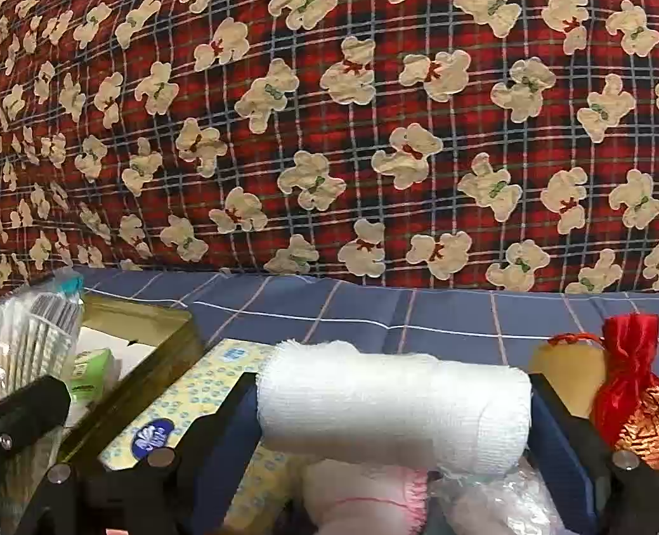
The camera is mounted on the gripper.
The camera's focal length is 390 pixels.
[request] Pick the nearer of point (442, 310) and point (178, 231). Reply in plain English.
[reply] For point (442, 310) versus point (178, 231), closer to the camera is point (442, 310).
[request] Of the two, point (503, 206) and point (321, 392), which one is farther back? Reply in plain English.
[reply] Between point (503, 206) and point (321, 392), the one lying at greater depth is point (503, 206).
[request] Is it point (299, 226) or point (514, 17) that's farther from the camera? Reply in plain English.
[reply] Comparing how far point (299, 226) and point (514, 17) are from the camera, the farther is point (299, 226).
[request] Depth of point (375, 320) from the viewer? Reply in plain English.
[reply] The estimated depth of point (375, 320) from the camera is 14.9 inches.
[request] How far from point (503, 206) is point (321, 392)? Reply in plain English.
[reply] The actual distance between point (321, 392) and point (503, 206) is close to 14.6 inches.
